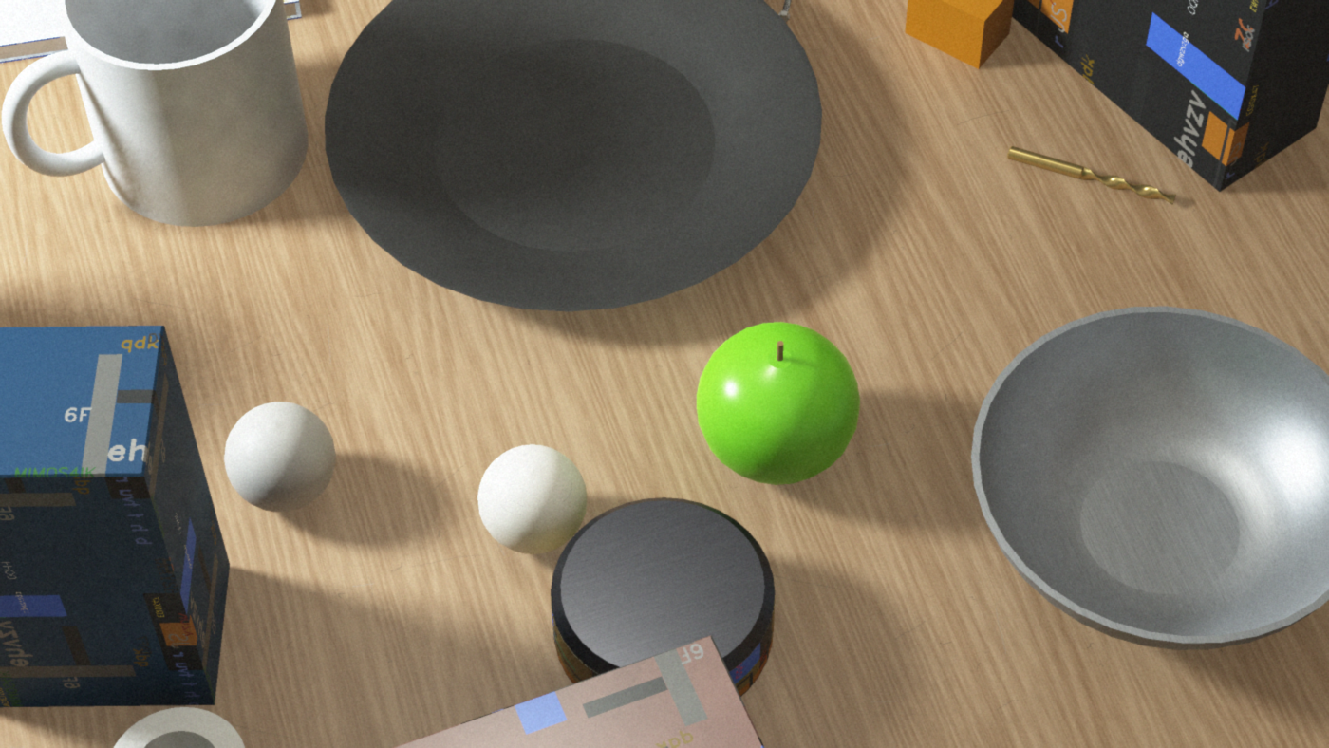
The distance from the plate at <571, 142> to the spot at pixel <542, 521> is 22.0 centimetres.
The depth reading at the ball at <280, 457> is 102.1 centimetres.
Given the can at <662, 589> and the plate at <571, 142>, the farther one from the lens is the plate.
